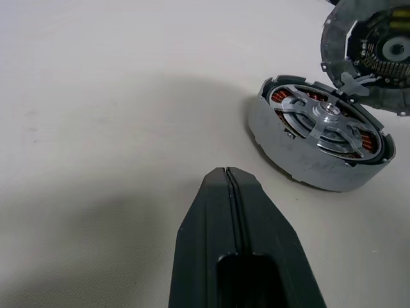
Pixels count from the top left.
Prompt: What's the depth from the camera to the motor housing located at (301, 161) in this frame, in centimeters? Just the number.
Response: 15

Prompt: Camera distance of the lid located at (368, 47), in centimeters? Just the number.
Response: 14

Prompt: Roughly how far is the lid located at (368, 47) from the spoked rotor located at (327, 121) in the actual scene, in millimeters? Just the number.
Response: 47

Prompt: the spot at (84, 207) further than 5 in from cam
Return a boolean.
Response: False

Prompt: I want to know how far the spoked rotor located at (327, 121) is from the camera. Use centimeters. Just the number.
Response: 16

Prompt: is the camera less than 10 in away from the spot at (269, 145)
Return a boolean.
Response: True

